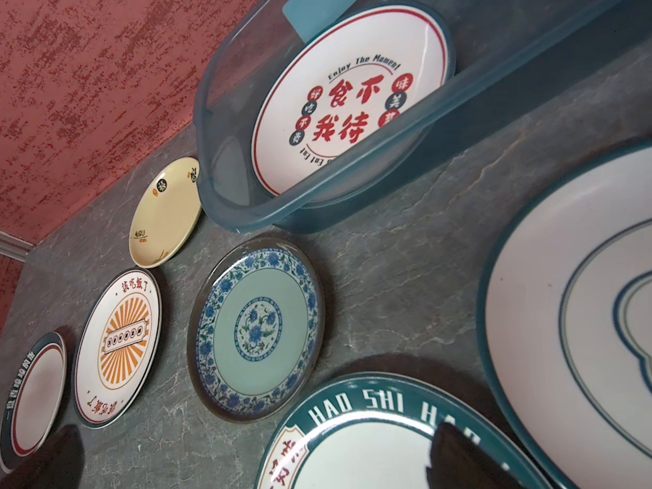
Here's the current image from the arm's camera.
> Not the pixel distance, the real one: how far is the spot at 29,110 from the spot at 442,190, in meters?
about 0.614m
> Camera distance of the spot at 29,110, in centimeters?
about 48.3cm
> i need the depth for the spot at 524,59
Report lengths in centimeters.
about 19.9cm
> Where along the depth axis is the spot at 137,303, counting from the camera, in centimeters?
about 41.3cm
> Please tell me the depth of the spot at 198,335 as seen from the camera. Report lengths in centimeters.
about 33.2cm
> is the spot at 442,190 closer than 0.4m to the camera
yes
